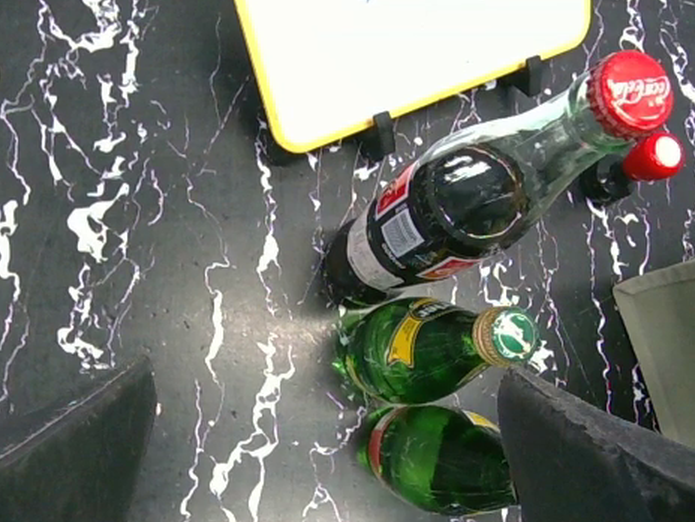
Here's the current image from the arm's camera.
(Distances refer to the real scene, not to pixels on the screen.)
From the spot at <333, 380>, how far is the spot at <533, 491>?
31.2 centimetres
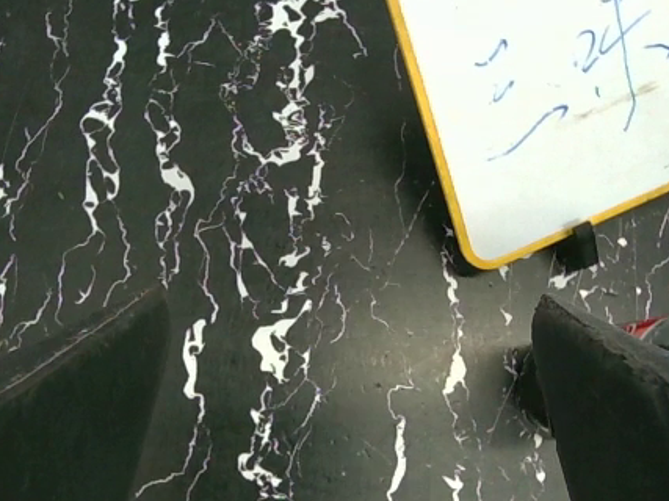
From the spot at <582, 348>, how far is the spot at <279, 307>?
32.2 centimetres
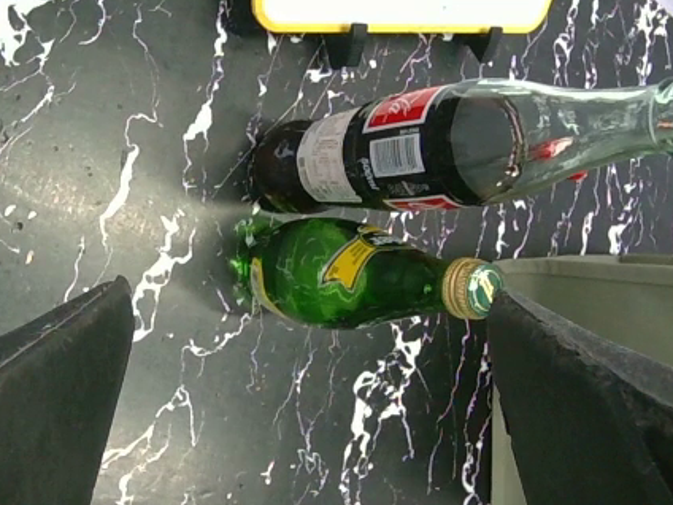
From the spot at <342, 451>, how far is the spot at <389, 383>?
6.4 centimetres
